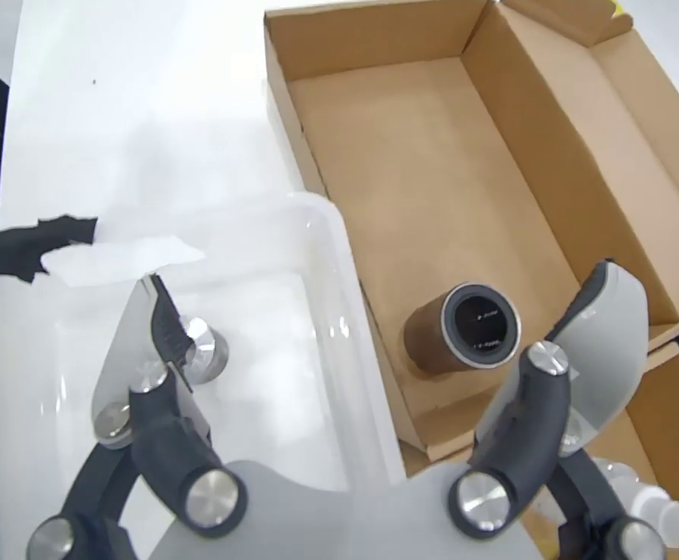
**Question:** What's the range from the camera to the surface at 281,123 in mm? Number only.
**Answer:** 311

**Question:** Determine whether the surface at 421,79 is located at a distance greater than 800 mm from the camera. Yes or no?
**Answer:** No.

**Question:** Please tell me the depth of the surface at 461,118 as seen from the camera. Use mm. Number only.
**Answer:** 328

**Question:** Is the surface at 186,143 more than 510 mm from where the picture was taken? Yes or no?
**Answer:** No.

**Question:** what depth is the surface at 671,10 at
Use mm. Number only.
**Answer:** 1468

